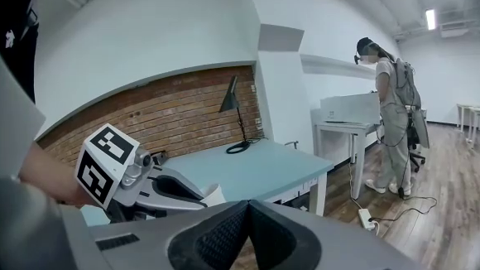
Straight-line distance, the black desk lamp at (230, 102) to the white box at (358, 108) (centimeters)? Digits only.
106.5
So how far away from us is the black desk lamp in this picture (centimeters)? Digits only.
79.0
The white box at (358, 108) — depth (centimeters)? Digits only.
85.7
